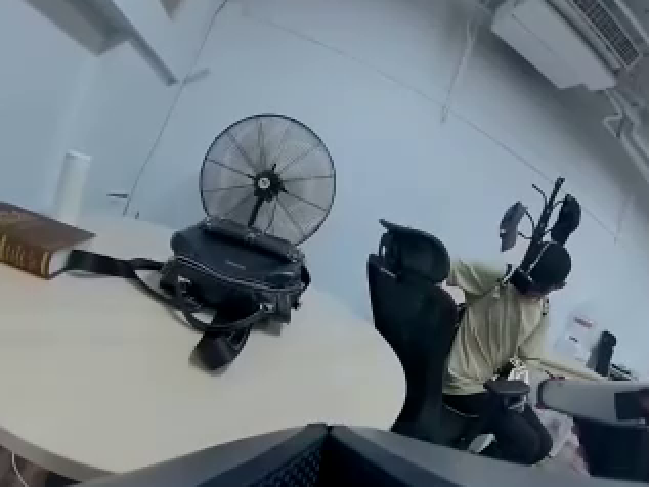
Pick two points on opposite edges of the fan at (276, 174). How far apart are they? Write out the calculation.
Physical span ≈ 74.4 cm
Opposite edges: (207, 152), (335, 194)
Span in the image = sqrt((335 - 207)^2 + (194 - 152)^2) = 135 px
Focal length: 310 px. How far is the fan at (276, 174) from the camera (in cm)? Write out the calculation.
Distance from the camera = focal length * physical span / span in the image = 310 * 74.4 / 135 = 170.8 cm
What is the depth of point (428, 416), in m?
1.01
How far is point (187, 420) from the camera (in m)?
0.26
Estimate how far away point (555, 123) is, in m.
2.24
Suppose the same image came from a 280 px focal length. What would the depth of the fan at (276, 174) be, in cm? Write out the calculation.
Distance from the camera = focal length * physical span / span in the image = 280 * 74.4 / 135 = 154.3 cm
